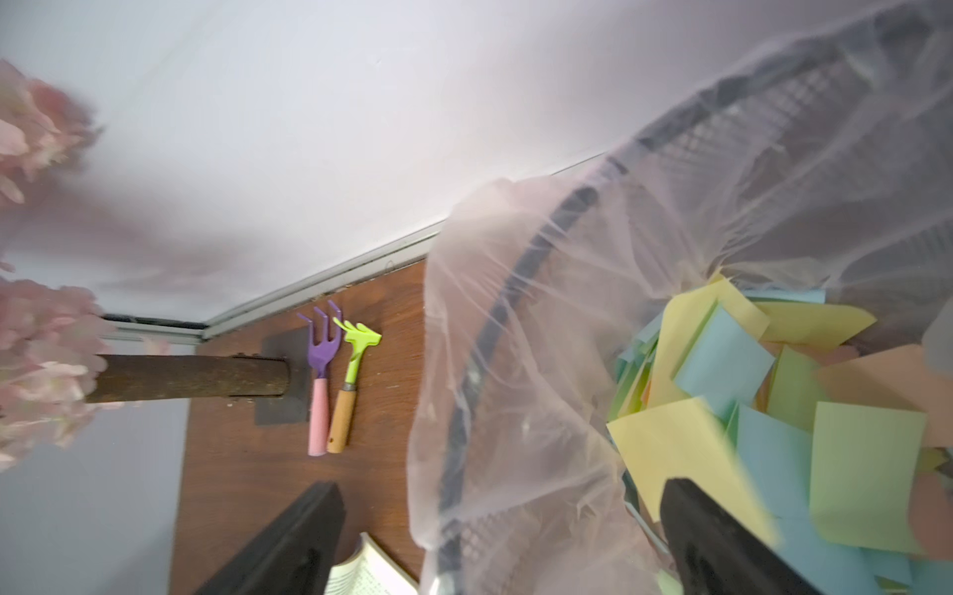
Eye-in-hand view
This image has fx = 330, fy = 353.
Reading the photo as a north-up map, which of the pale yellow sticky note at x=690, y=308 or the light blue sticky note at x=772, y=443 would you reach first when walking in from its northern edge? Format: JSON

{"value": "the pale yellow sticky note"}

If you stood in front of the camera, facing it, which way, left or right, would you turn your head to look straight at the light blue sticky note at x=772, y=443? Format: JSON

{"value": "left"}

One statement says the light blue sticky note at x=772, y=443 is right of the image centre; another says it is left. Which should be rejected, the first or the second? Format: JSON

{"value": "the second"}

